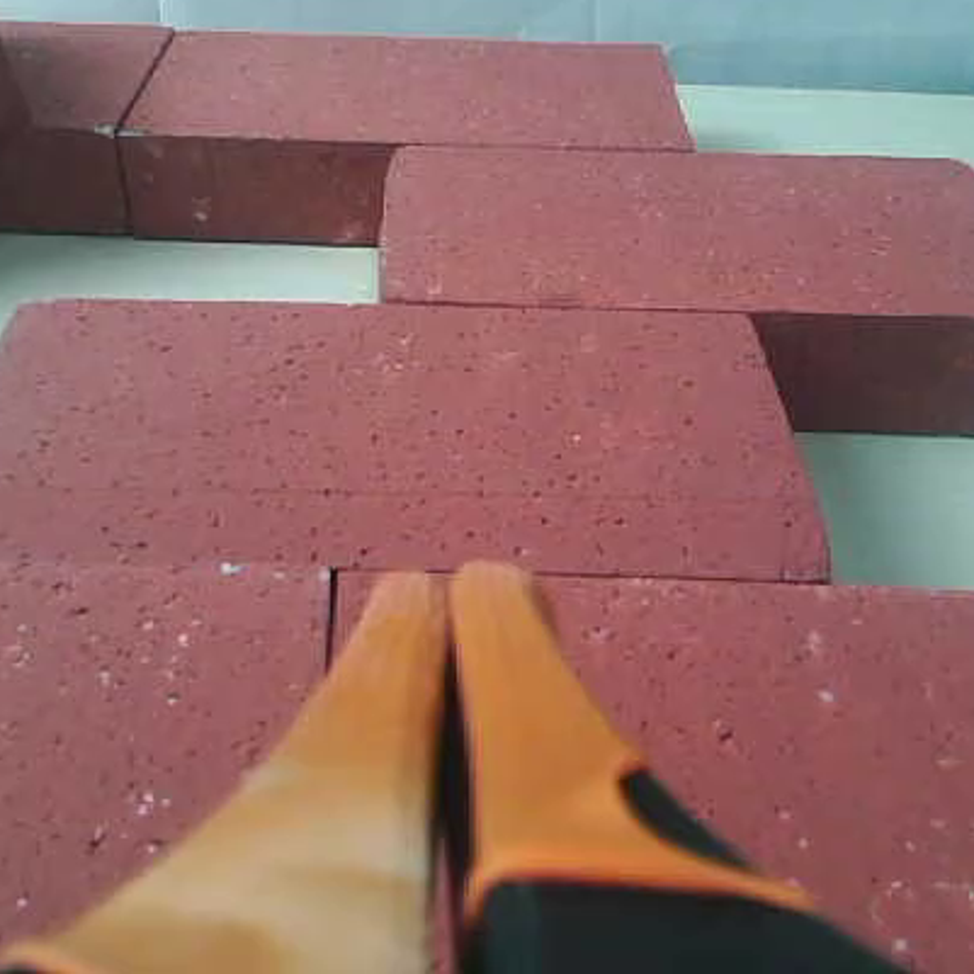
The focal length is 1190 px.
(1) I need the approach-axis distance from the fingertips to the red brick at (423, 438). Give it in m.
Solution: 0.20 metres
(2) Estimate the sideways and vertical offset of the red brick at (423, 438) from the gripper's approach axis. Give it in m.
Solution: left: 0.01 metres; down: 0.07 metres
